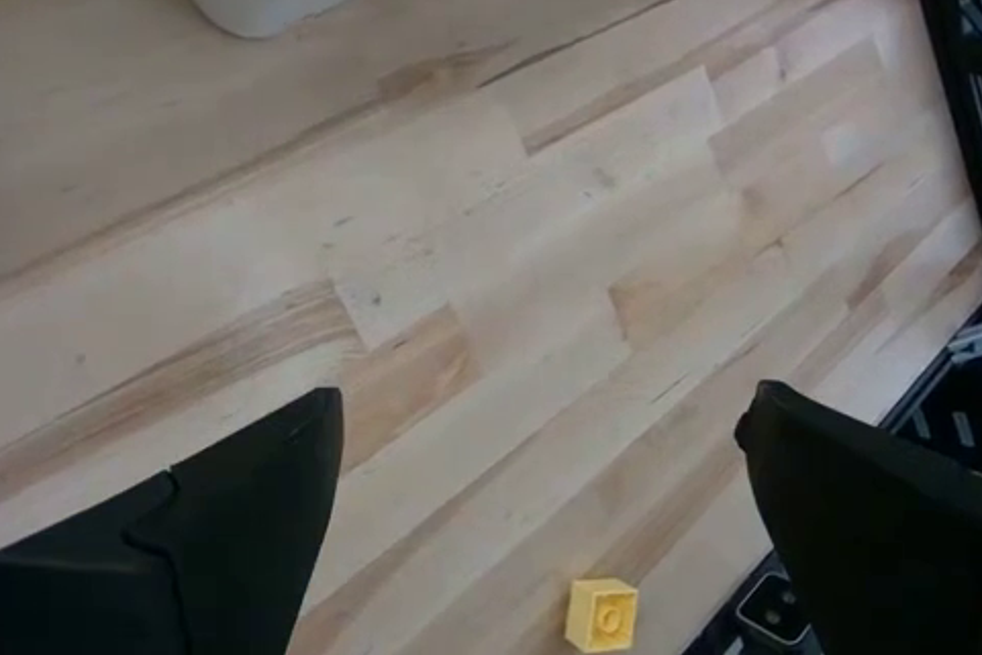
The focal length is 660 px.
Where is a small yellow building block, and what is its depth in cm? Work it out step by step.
Pixel: (603, 598)
Endpoints: (568, 616), (635, 616)
Size in the image = 635 - 568 = 67 px
Actual size ~ 3.8 cm
Depth = focal length * actual size / size in the image = 660 * 3.8 / 67 = 37.4 cm
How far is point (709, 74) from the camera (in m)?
0.427
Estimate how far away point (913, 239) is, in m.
0.550
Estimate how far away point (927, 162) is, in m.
0.563
